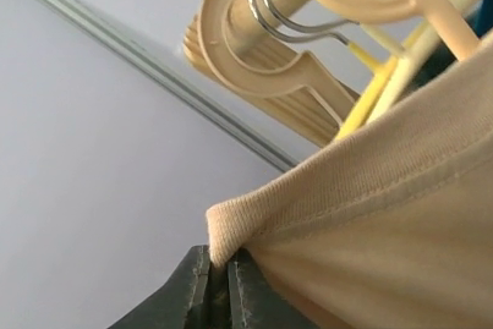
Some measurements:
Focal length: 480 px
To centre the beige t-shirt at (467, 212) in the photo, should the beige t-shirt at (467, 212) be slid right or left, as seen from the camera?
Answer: left
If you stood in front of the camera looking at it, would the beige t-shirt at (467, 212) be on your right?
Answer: no
